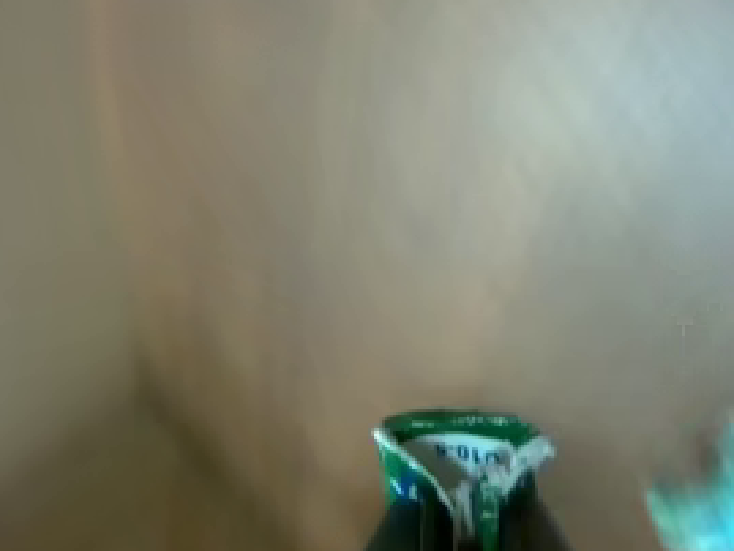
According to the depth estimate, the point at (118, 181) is 76.1 cm from the camera.
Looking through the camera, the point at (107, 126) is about 71.1 cm away.
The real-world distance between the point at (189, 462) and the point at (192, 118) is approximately 57.5 cm.
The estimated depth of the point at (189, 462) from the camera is 107.0 cm.
